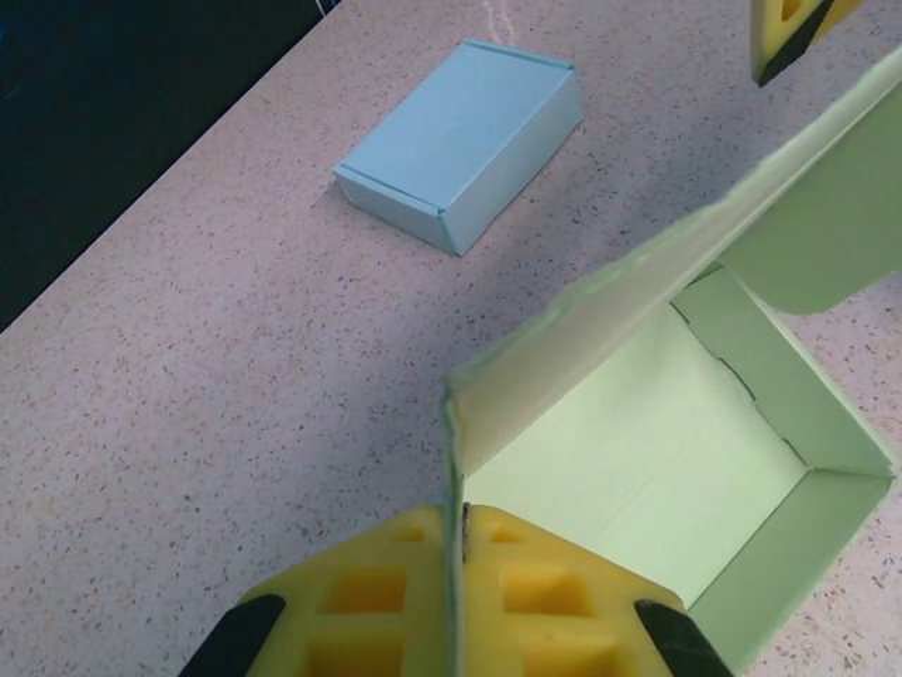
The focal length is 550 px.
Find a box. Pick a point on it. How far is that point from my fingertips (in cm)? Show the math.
Where the fingertips would meet: at (458, 539), depth: about 9.3 cm
Box: at (440, 168), depth: about 35.6 cm
Ahead = object depth - fingertip depth = 35.6 - 9.3 = 26.3 cm
Right of the fingertips: about -0.8 cm
Down from the fingertips: about -14.4 cm
Total distance = sqrt(ahead^2 + right^2 + down^2) = sqrt(26.3^2 + (-0.8)^2 + (-14.4)^2) = 30.0 cm
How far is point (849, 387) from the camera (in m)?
0.27
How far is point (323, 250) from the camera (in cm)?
40.5
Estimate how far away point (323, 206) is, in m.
0.43
